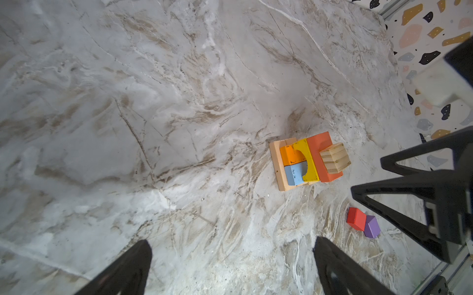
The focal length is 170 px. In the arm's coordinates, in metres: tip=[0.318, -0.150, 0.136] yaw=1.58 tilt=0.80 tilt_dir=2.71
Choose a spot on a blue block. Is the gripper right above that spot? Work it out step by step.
Blue block: at (296, 170)
Where the gripper would land: (192, 222)
Gap right in the picture ≈ 0.146 m
Gap up in the picture ≈ 0.065 m
Picture right, in the arm's axes = (cos(yaw), sin(yaw)) = (cos(1.58), sin(1.58)) = (-0.009, 1.000)
Picture up, in the arm's axes = (-sin(yaw), cos(yaw)) = (-1.000, -0.009)
Move = gap right × picture right + gap up × picture up = 0.146 × (-0.009, 1.000) + 0.065 × (-1.000, -0.009) = (-0.066, 0.145) m
Target = tip + move = (0.318, -0.150) + (-0.066, 0.145) = (0.252, -0.005) m
Distance to move = √((-0.066)² + 0.145²) = 0.159 m
Lined up (within 0.02 m)? 0.159 ≥ 0.02, so no
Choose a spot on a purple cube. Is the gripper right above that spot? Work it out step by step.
Purple cube: at (372, 228)
Where the gripper would land: (192, 222)
Gap right in the picture ≈ 0.343 m
Gap up in the picture ≈ -0.027 m
Picture right, in the arm's axes = (cos(yaw), sin(yaw)) = (cos(1.58), sin(1.58)) = (-0.009, 1.000)
Picture up, in the arm's axes = (-sin(yaw), cos(yaw)) = (-1.000, -0.009)
Move = gap right × picture right + gap up × picture up = 0.343 × (-0.009, 1.000) + (-0.027) × (-1.000, -0.009) = (0.024, 0.343) m
Target = tip + move = (0.318, -0.150) + (0.024, 0.343) = (0.342, 0.193) m
Distance to move = √(0.024² + 0.343²) = 0.344 m
Lined up (within 0.02 m)? 0.344 ≥ 0.02, so no
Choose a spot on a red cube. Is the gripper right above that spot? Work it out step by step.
Red cube: at (357, 217)
Where the gripper would land: (192, 222)
Gap right in the picture ≈ 0.301 m
Gap up in the picture ≈ -0.007 m, after correcting for the viewing angle (in raw pixels, the point is above the landing spot)
Picture right, in the arm's axes = (cos(yaw), sin(yaw)) = (cos(1.58), sin(1.58)) = (-0.009, 1.000)
Picture up, in the arm's axes = (-sin(yaw), cos(yaw)) = (-1.000, -0.009)
Move = gap right × picture right + gap up × picture up = 0.301 × (-0.009, 1.000) + (-0.007) × (-1.000, -0.009) = (0.004, 0.301) m
Target = tip + move = (0.318, -0.150) + (0.004, 0.301) = (0.322, 0.151) m
Distance to move = √(0.004² + 0.301²) = 0.301 m
Lined up (within 0.02 m)? 0.301 ≥ 0.02, so no
